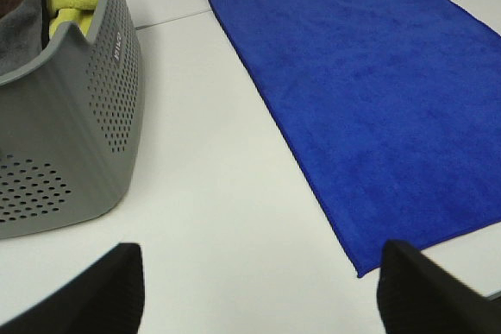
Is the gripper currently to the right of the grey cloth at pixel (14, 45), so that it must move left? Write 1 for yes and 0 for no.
1
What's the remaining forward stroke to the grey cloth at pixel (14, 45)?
The grey cloth at pixel (14, 45) is 368 mm ahead.
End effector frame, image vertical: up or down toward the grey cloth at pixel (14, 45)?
Camera frame says up.
